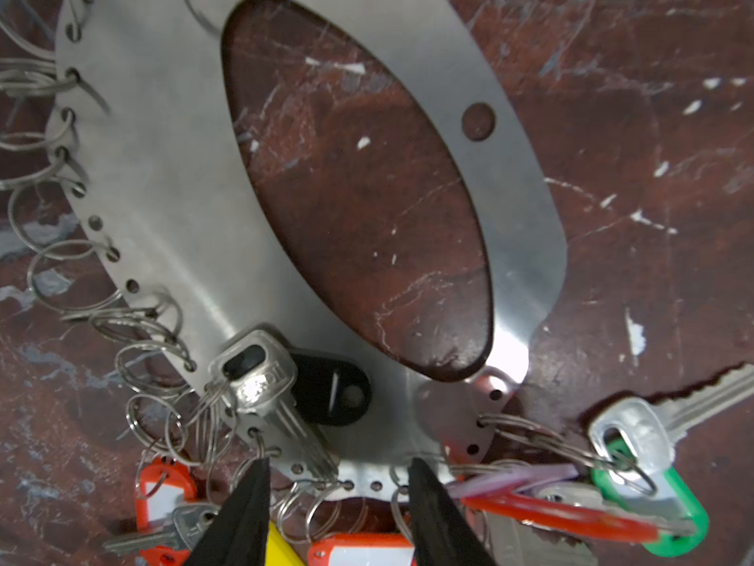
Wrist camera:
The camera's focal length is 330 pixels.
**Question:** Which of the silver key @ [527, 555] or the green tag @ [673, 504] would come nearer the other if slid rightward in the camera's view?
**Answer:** the silver key

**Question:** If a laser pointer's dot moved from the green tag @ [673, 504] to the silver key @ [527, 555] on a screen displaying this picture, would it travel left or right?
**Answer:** left

